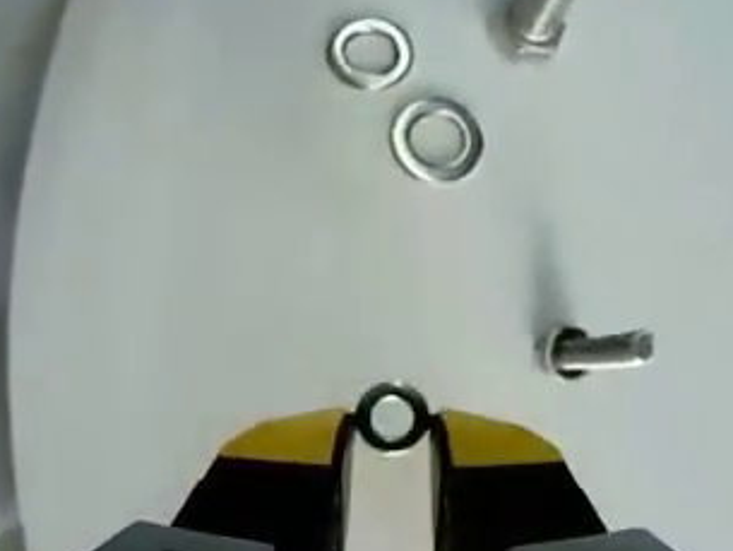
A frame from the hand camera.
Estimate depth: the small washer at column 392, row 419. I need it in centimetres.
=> Close to 13.6 centimetres.
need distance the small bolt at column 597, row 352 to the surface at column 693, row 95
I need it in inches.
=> Best guess: 5.9 inches.
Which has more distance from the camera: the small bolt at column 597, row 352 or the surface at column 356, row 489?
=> Looks like the surface at column 356, row 489.
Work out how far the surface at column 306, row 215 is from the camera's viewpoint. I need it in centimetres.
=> Roughly 18.3 centimetres.
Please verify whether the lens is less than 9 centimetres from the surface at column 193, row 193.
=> No.
